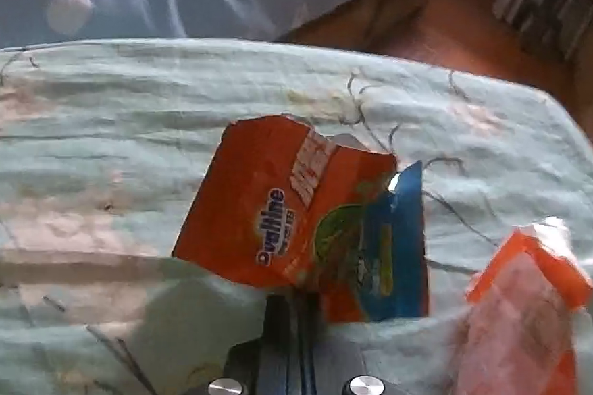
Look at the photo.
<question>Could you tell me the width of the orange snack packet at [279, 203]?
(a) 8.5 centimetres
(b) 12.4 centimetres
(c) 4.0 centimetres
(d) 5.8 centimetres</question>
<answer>c</answer>
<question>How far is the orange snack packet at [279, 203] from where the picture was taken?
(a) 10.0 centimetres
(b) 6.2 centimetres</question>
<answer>a</answer>
